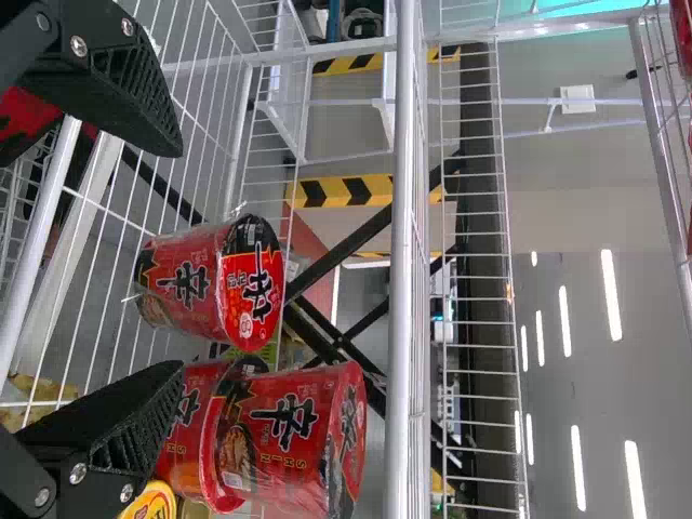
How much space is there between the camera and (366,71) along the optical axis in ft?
6.278

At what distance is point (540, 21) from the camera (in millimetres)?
562

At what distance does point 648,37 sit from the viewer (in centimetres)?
54.2

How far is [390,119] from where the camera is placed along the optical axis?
1498mm
